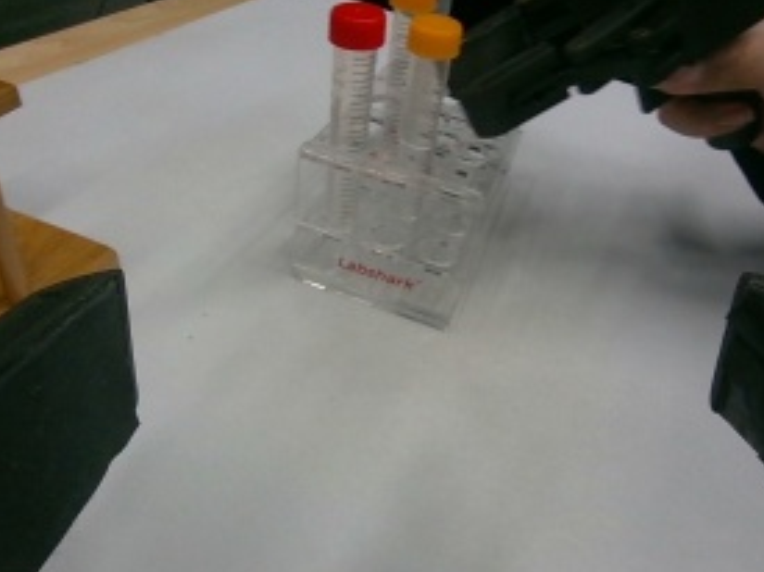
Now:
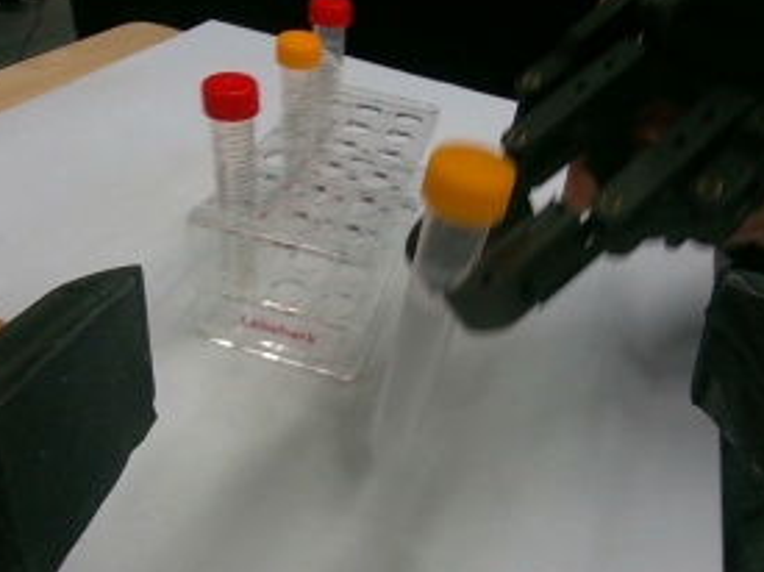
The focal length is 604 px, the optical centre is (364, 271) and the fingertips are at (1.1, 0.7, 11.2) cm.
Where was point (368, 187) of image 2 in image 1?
[475, 137]
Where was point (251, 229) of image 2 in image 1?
[360, 165]
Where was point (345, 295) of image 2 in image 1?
[448, 241]
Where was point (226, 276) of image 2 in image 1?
[327, 214]
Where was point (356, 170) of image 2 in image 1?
[463, 121]
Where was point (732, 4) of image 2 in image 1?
out of view
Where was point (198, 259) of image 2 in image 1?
[302, 195]
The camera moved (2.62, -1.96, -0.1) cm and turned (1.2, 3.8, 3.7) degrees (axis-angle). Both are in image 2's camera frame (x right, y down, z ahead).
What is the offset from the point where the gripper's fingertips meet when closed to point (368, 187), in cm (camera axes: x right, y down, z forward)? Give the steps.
Match in image 1: (475, 137)
Lens distortion: small
Without the rotation = (475, 137) rotated by (-1.2, -3.8, -3.7) degrees = (425, 146)
Shift in x = 425 - 368 = 57 px
Pixels from centre = 425 - 364 = 61 px
Depth = (focal length · move right - pixels from centre · move ahead) / shift = (604 · 2.62 - 61 · (-0.1)) / 57 = (1582.48 - (-6.1)) / 57 = 1588.58 / 57 = 27.9 cm
Right of the camera = (x - centre x) · depth / focal length = (368 - 364) · 27.9 / 604 = 0.2 cm
Down from the camera = (y - centre y) · depth / focal length = (187 - 271) · 27.9 / 604 = -3.9 cm
From the fingertips = (right, down, depth) - fingertips = (0.2, -3.9, 27.9) - (1.1, 0.7, 11.2) = (-0.9, -4.6, 16.7) cm
Between the fingers? no
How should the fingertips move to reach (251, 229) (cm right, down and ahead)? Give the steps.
Match in image 1: (360, 165)
Lens distortion: small
Without the rotation = (360, 165) rotated by (-1.2, -3.8, -3.7) degrees = (314, 179)
Shift in x = 314 - 251 = 63 px
Pixels from centre = 314 - 364 = -50 px
Depth = (focal length · move right - pixels from centre · move ahead) / shift = (604 · 2.62 - (-50) · (-0.1)) / 63 = (1582.48 - 5) / 63 = 1577.48 / 63 = 25.0 cm
Right of the camera = (x - centre x) · depth / focal length = (251 - 364) · 25.0 / 604 = -4.7 cm
Down from the camera = (y - centre y) · depth / focal length = (229 - 271) · 25.0 / 604 = -1.7 cm
From the fingertips = (right, down, depth) - fingertips = (-4.7, -1.7, 25.0) - (1.1, 0.7, 11.2) = (-5.8, -2.4, 13.8) cm
Between the fingers? no
